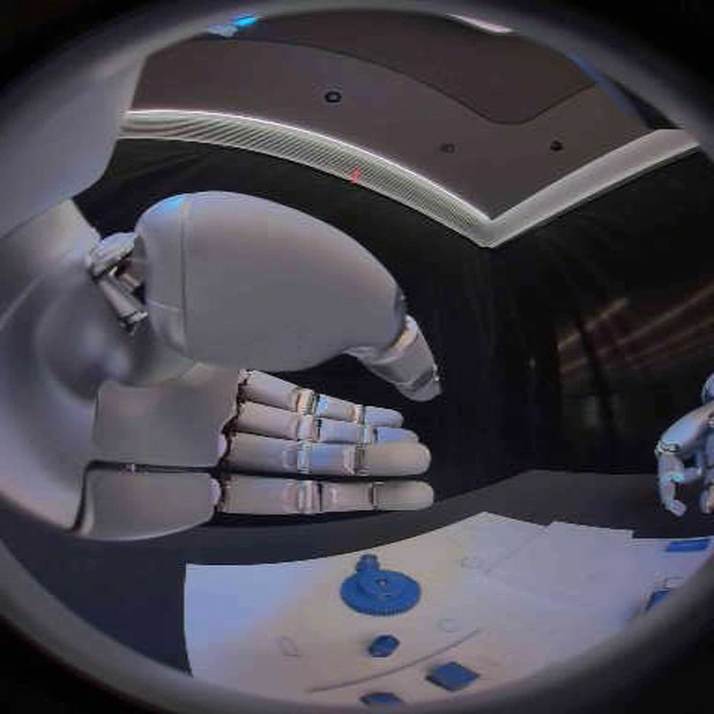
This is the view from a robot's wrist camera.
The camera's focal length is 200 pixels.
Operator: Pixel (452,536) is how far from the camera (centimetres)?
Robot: 23.4 cm
